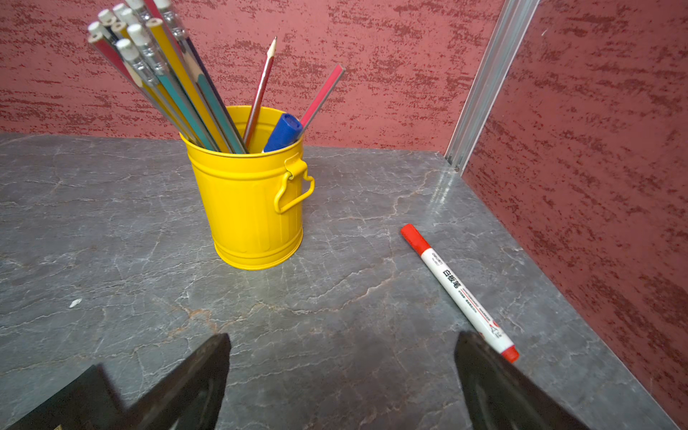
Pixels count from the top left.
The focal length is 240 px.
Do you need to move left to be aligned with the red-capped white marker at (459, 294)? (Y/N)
N
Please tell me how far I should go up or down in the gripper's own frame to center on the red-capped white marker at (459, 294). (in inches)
3.0 in down
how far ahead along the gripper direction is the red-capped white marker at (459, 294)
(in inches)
4.1 in
